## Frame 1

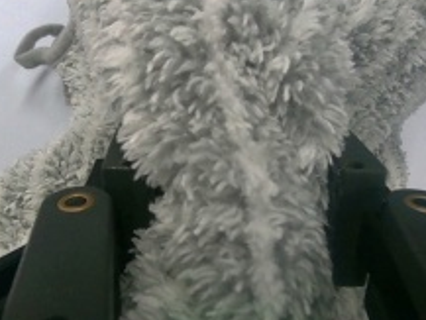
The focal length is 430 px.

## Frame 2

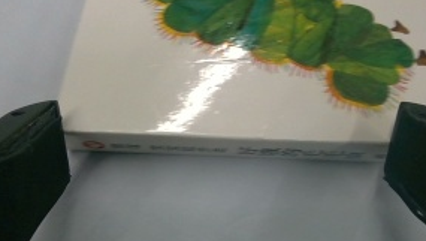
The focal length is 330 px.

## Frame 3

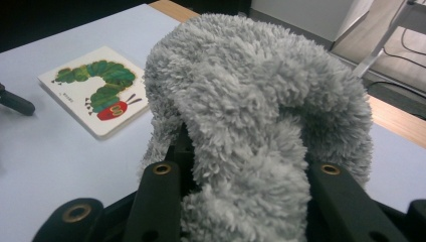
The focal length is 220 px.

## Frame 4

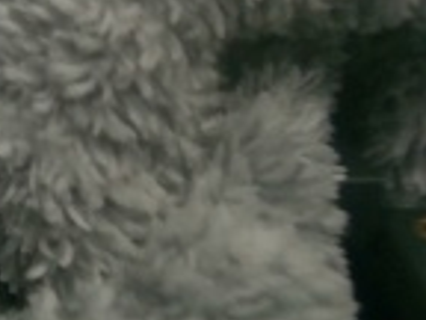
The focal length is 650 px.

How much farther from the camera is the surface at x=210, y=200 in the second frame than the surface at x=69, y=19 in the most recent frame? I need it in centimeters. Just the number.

3.5

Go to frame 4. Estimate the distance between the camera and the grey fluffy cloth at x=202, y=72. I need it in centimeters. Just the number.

7.3

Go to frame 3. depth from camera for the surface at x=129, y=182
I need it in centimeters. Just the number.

26.0

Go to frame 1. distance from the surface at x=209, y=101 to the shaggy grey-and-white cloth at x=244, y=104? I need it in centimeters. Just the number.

0.6

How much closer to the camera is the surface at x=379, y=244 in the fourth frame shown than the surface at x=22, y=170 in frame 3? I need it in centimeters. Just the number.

18.7

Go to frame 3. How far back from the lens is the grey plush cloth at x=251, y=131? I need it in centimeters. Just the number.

7.0

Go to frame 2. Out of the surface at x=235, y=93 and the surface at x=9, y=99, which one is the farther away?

surface at x=9, y=99

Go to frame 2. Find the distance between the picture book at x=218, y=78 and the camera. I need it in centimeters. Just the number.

9.3

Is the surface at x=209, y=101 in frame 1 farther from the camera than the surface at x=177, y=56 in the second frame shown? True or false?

false

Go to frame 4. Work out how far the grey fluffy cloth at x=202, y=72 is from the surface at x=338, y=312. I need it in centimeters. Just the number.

2.9

